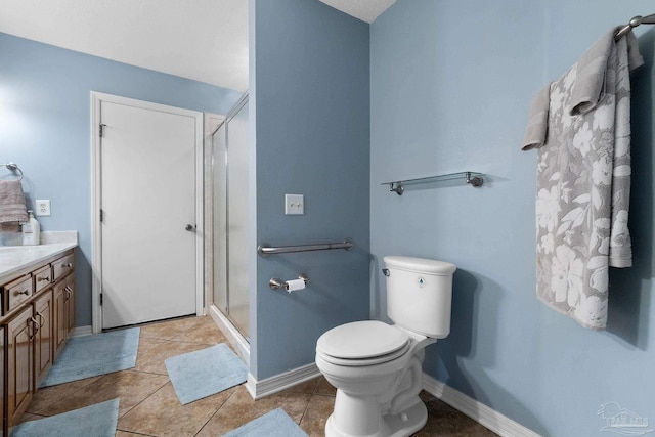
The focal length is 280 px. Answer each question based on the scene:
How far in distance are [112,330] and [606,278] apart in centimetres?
317

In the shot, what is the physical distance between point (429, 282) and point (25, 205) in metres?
2.80

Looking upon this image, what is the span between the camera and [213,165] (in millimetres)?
2719

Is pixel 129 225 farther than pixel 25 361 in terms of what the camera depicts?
Yes

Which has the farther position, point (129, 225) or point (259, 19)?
point (129, 225)

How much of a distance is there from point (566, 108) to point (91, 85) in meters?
3.14

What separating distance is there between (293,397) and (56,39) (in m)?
3.03

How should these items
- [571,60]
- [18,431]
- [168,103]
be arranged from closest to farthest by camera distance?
1. [571,60]
2. [18,431]
3. [168,103]

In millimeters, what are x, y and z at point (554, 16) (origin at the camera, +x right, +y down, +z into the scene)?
(874, -777, 1087)

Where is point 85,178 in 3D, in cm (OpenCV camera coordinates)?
(-196, -32, 229)

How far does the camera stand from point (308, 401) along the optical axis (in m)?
1.51

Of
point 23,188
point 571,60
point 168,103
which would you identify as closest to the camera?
point 571,60

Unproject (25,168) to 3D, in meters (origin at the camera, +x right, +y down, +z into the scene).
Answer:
(-2.27, -0.38, 2.12)

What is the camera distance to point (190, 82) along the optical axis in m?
2.70

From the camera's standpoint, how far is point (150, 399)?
1.50 m

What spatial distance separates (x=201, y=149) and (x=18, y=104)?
1256 mm

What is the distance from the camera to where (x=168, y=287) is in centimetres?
261

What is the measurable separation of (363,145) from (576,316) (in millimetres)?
1426

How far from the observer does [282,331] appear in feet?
5.35

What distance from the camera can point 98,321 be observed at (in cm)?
234

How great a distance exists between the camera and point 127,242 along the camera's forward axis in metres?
2.44

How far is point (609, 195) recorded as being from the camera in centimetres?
83

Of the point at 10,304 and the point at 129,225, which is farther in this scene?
the point at 129,225
